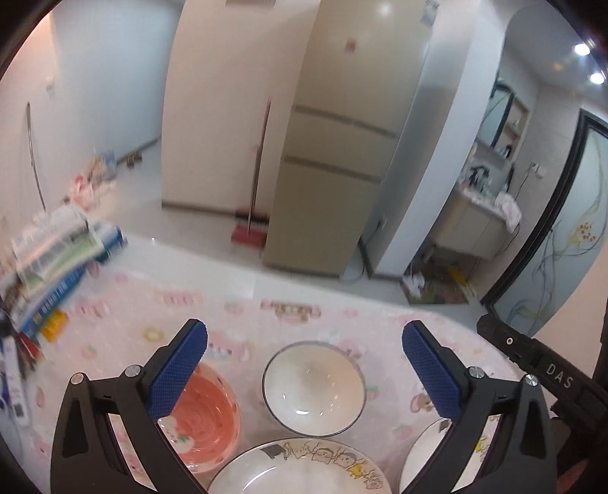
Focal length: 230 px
Operator: Can you tell me which is farther away, the pink bowl located at (207,422) or the red broom located at (250,231)?
Robot: the red broom
Operator: Compared with the beige fridge located at (342,152), is the pink cartoon tablecloth located at (247,323) farther from the camera? (Y/N)
Robot: N
Operator: Give me the range from the camera to the white bowl located at (314,388). (in centimetres)
Robot: about 26.2 cm
